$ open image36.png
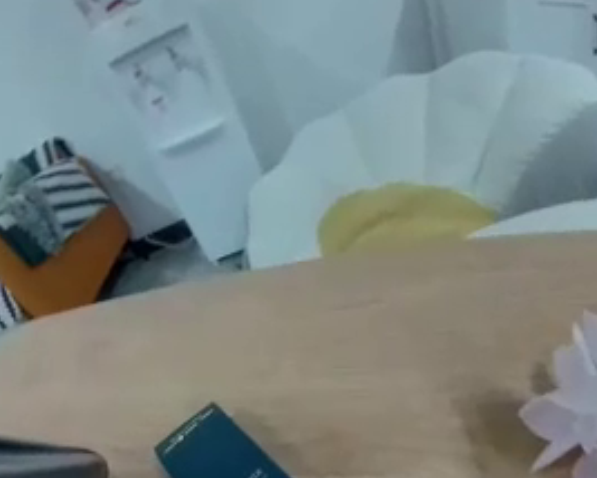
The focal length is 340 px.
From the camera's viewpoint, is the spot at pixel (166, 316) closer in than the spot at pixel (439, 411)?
Nope.
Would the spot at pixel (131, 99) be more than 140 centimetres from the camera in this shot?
Nope.
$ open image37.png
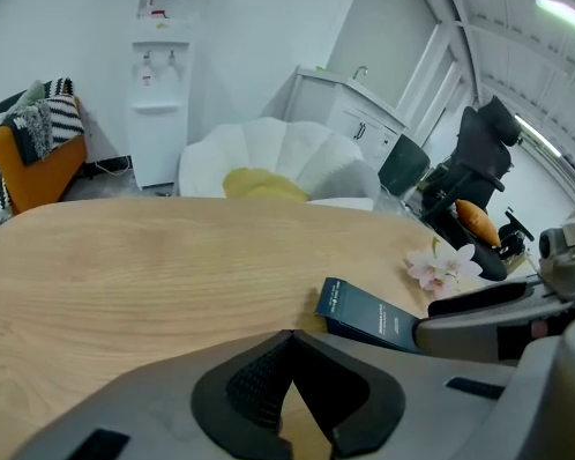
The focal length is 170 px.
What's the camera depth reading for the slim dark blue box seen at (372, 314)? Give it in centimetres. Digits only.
12.6
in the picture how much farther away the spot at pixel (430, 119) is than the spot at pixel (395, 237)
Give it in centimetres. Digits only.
210.9
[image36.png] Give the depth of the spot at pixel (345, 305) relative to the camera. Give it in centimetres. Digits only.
21.2
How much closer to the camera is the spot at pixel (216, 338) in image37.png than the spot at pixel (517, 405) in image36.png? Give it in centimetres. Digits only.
2.4
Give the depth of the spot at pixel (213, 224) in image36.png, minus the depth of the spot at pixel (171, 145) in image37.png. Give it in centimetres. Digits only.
40.0
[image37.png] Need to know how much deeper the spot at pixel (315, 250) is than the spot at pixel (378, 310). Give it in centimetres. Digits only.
6.2
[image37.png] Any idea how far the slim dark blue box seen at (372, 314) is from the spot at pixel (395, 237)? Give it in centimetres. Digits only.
19.9
